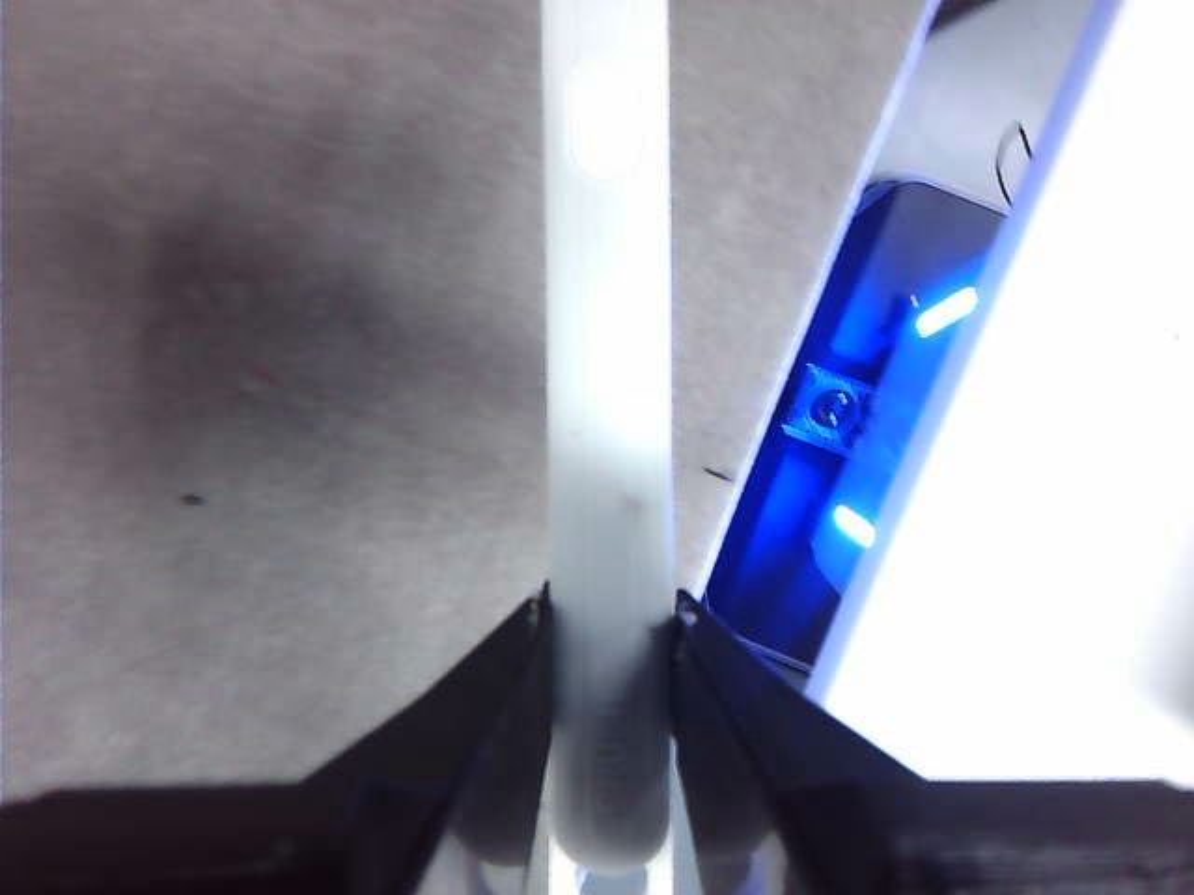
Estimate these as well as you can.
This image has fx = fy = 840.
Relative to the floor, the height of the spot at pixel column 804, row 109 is 0 cm.
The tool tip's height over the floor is 14 cm.
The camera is 26 cm above the floor.
